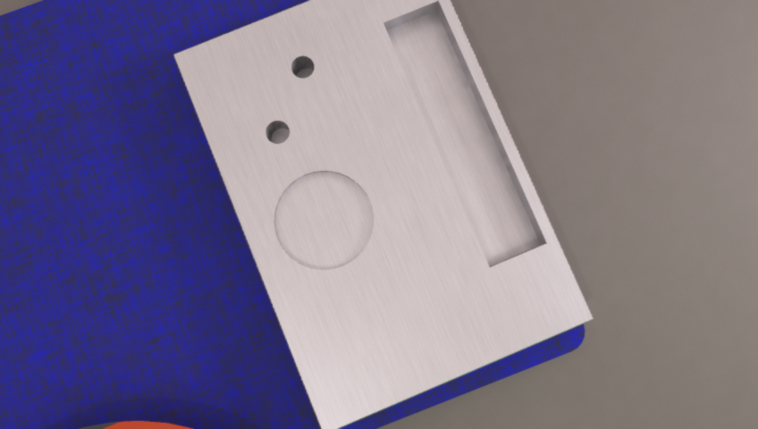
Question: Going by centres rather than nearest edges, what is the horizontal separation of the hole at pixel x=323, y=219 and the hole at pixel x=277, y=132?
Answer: 0.048 m

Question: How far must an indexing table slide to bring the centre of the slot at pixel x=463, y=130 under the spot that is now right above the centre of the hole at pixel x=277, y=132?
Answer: 0.090 m

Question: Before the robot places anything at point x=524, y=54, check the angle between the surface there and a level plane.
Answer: 0°

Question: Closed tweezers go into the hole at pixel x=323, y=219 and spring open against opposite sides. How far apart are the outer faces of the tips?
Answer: 0.047 m

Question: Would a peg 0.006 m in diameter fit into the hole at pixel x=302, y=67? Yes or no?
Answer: yes

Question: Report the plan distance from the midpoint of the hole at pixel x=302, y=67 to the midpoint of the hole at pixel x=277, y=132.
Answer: 0.034 m

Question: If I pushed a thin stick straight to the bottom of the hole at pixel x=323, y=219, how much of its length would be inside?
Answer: 0.003 m

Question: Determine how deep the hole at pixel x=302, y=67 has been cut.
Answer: 0.018 m

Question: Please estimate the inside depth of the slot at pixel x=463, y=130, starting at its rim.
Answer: 0.011 m

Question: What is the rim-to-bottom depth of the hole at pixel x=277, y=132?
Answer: 0.015 m

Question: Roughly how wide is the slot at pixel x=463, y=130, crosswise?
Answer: 0.029 m

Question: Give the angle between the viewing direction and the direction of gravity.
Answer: 6°

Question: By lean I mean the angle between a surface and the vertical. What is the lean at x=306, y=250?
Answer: 90°

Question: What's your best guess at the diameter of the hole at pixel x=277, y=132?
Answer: 0.011 m

